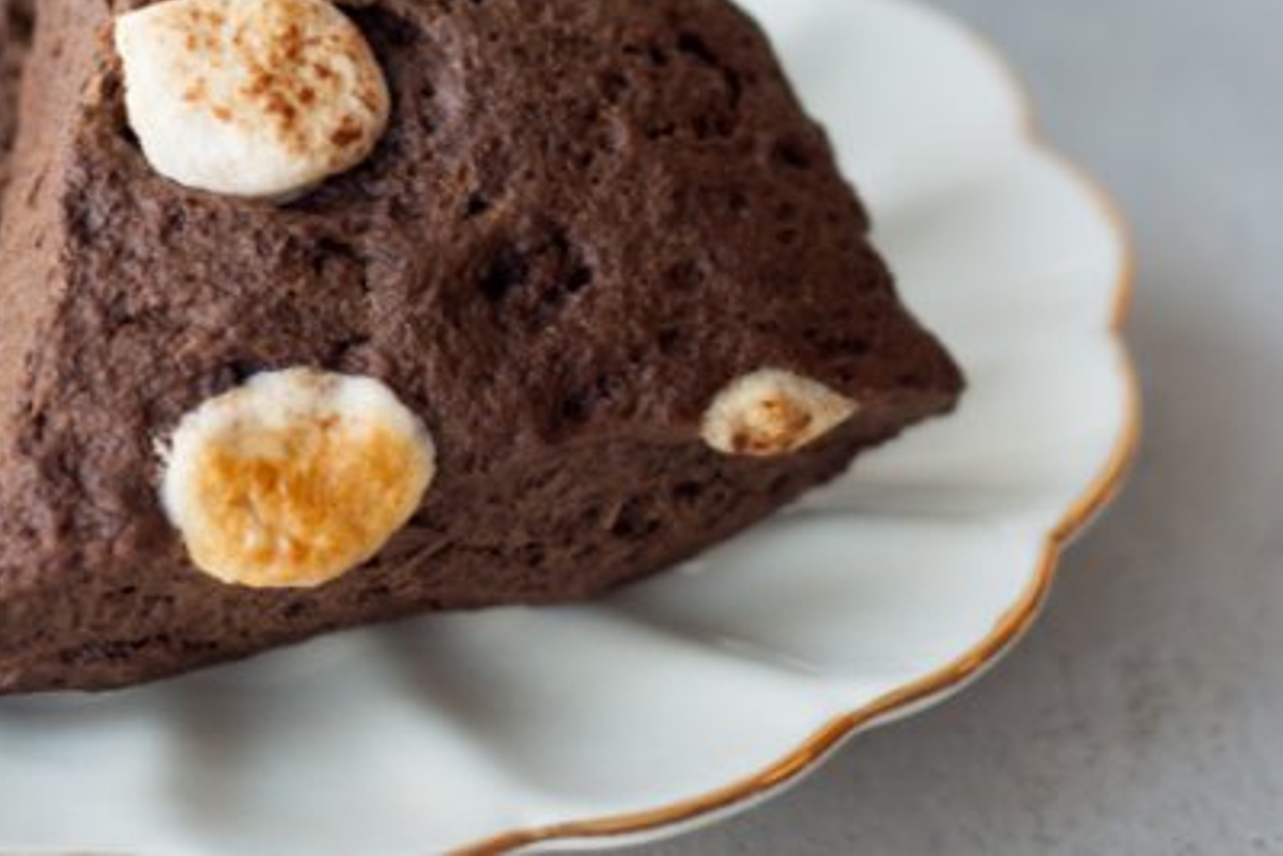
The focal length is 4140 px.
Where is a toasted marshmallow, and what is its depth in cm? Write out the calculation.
Pixel: (293, 476)
Edges: (168, 514), (431, 437)
Span in the image = sqrt((431 - 168)**2 + (514 - 437)**2) = 274 px
Real span ~ 1.9 cm
Depth = focal length * real span / span in the image = 4140 * 1.9 / 274 = 28.7 cm
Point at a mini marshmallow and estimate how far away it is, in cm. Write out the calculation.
Pixel: (251, 91)
Edges: (126, 72), (386, 113)
Span in the image = sqrt((386 - 126)**2 + (113 - 72)**2) = 263 px
Real span ~ 1.8 cm
Depth = focal length * real span / span in the image = 4140 * 1.8 / 263 = 28.3 cm
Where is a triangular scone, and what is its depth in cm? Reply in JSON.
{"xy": [408, 290], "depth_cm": 28.8}
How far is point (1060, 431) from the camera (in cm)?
31.9
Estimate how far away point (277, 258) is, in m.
0.288
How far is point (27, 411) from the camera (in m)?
0.284
